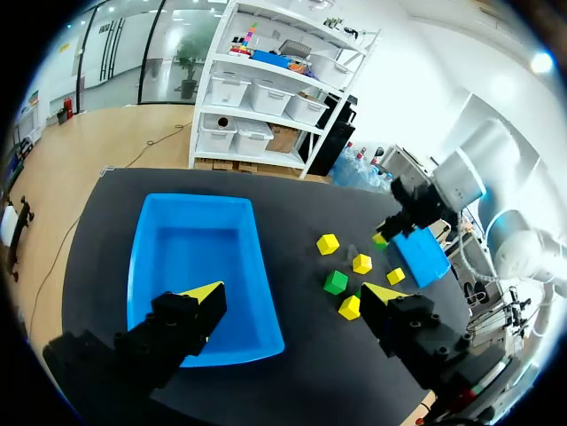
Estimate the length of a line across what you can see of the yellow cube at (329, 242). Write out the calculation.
Actual span: about 4.4 cm
Endpoints: (318, 248), (337, 239)
Apparent span = sqrt((337 - 318)^2 + (248 - 239)^2) = 21 px
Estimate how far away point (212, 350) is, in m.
0.183
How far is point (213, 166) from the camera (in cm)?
145.6
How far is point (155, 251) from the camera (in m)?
0.232
